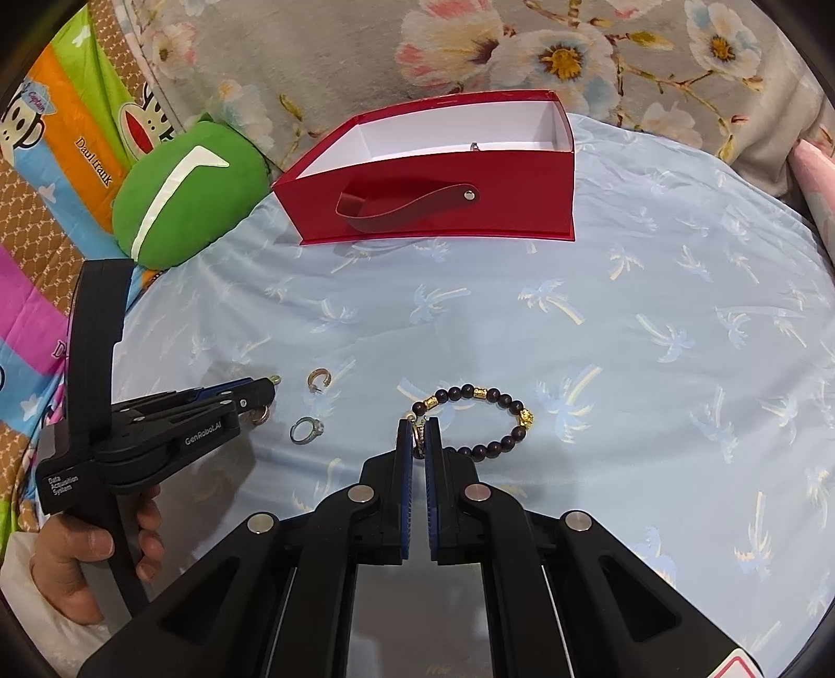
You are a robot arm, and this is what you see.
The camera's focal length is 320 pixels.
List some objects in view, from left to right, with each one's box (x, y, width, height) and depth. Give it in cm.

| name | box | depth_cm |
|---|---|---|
| green plush pillow | [113, 121, 156, 149] | 45.0 |
| red box | [273, 90, 301, 154] | 23.6 |
| black bead bracelet | [412, 384, 122, 78] | 17.1 |

